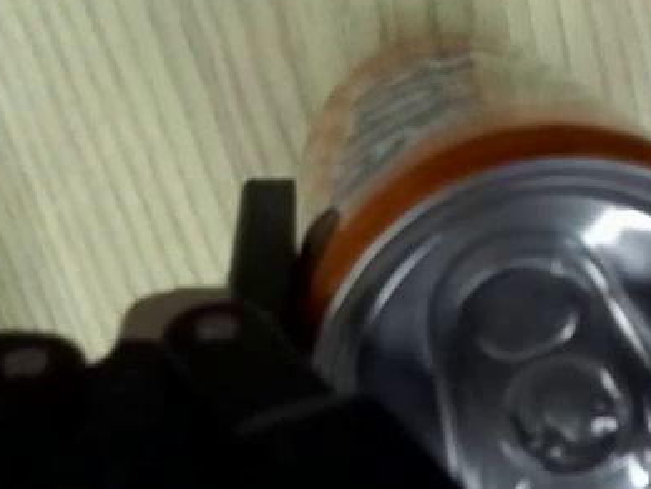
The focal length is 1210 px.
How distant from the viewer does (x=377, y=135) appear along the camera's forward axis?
0.546ft

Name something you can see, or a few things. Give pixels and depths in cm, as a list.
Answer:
- orange metal Fanta can (568, 341): 14.1 cm

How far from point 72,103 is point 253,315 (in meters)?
0.135

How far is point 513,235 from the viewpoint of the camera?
0.138 meters

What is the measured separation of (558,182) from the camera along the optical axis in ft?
0.448

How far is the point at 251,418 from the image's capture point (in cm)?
10.3

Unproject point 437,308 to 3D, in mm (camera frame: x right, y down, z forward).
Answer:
(13, 7, 140)

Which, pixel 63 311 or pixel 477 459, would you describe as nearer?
pixel 477 459

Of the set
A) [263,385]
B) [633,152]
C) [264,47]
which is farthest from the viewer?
[264,47]

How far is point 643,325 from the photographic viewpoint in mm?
140

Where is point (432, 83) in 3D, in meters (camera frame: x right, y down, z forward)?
(0.016, -0.024, 0.177)

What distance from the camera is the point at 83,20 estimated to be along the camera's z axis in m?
0.241

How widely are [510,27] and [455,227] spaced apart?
11.4 centimetres

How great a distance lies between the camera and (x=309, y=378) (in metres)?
0.112

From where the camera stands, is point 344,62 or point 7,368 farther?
point 344,62

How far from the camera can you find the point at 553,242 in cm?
13.9
